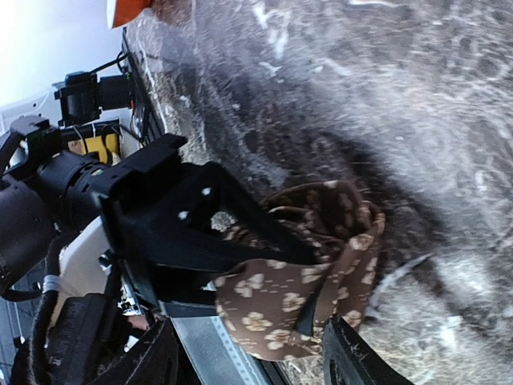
what sideways move puts the gripper in line with the fabric at 262,296? Give it in mm. Don't use digits. Answer: Right five millimetres.
In gripper-forward terms, how far away is the fabric at 262,296 from the tips? Give it in mm. Don't use digits. Answer: Fourteen millimetres.
For the fabric at 262,296, give the up-or-down offset from the gripper's boresight in the wrist image. Give it in mm. Don't use digits. Answer: Up five millimetres.
